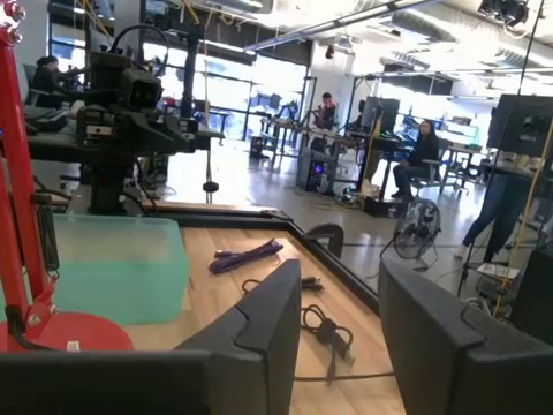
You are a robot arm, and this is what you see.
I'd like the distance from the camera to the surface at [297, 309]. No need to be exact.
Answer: approx. 3 inches
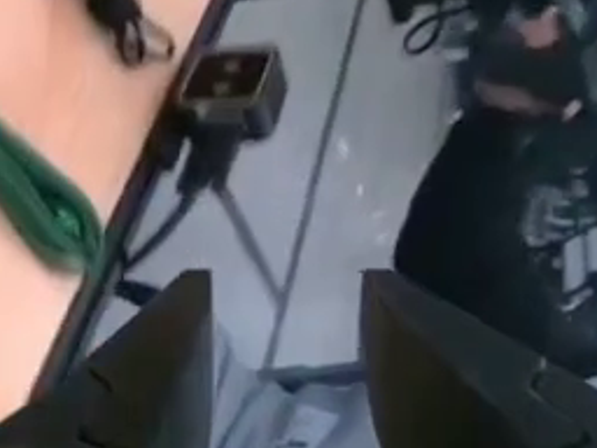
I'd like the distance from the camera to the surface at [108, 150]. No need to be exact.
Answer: approx. 13 inches
